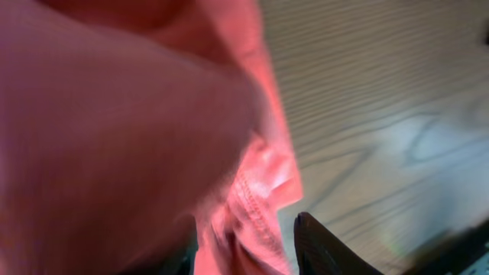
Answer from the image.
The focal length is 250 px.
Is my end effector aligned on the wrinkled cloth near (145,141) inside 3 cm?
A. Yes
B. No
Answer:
B.
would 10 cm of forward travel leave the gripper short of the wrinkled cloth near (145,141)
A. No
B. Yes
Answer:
A.
